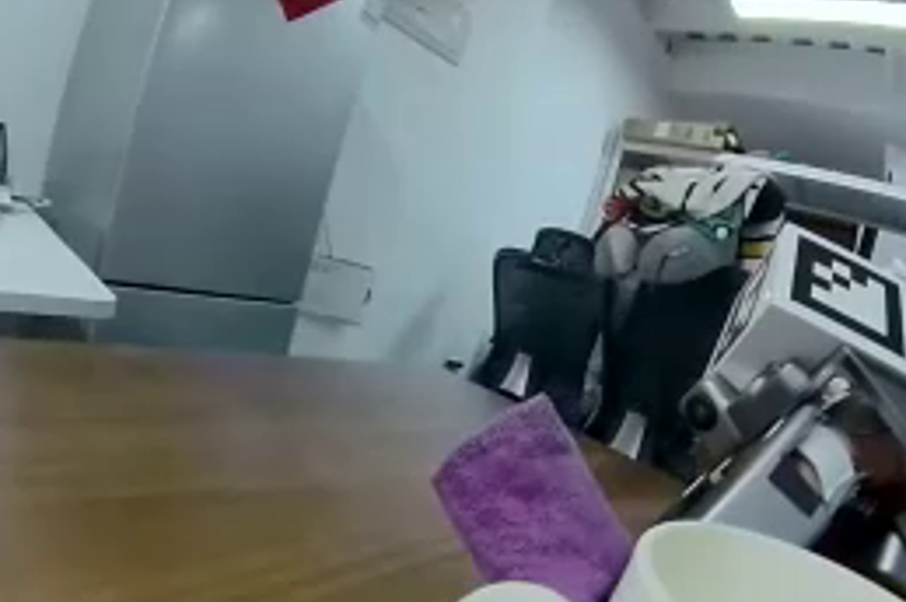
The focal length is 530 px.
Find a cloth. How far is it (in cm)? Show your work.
Position in the image: (522, 495)
Edges: (473, 559), (596, 485)
Span in pixels = √((596 − 473)² + (559 − 485)²) = 144 px
Physical span ≈ 4.7 cm
Distance = focal length × physical span / span in pixels = 530 × 4.7 / 144 = 17.3 cm
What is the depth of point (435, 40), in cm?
173.6
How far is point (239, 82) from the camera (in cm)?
97.7
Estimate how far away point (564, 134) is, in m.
2.607
